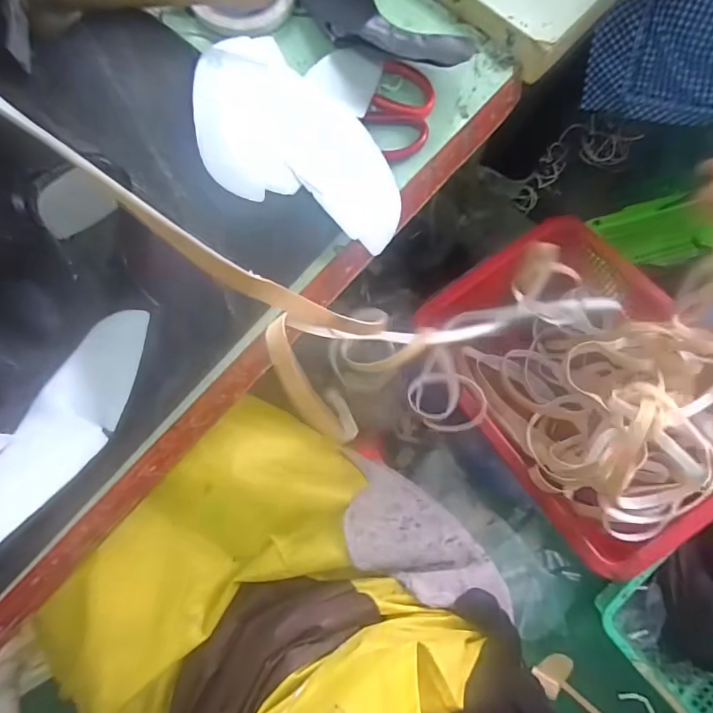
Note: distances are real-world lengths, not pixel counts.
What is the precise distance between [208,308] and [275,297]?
9.9cm

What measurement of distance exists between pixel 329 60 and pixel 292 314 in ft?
0.876

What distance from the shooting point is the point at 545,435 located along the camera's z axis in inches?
24.17

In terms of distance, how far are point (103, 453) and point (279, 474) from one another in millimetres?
141

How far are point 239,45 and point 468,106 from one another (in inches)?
8.38

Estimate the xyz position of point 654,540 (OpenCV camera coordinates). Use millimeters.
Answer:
(331, 204, 477)

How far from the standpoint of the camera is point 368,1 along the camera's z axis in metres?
0.406

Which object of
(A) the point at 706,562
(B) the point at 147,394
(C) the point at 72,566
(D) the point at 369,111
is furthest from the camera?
(A) the point at 706,562

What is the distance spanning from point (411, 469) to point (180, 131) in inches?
34.06

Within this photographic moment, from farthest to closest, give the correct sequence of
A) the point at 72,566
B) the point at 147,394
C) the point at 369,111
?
1. the point at 369,111
2. the point at 72,566
3. the point at 147,394

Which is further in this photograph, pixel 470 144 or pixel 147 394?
pixel 470 144

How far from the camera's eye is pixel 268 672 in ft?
1.019

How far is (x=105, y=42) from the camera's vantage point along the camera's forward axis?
1.254ft

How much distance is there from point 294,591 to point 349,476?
4.19 inches

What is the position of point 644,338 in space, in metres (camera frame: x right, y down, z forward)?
(0.344, -0.022, 0.514)

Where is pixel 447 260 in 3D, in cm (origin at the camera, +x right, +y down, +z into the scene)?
(22.6, -23.8, 106.7)

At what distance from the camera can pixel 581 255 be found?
605mm

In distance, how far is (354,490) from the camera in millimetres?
388

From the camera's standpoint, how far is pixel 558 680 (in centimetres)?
93.5

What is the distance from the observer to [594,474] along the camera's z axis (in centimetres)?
44.9

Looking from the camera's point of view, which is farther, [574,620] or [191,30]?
[574,620]

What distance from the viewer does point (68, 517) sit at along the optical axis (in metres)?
0.303

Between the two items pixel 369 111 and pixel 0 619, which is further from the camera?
pixel 369 111
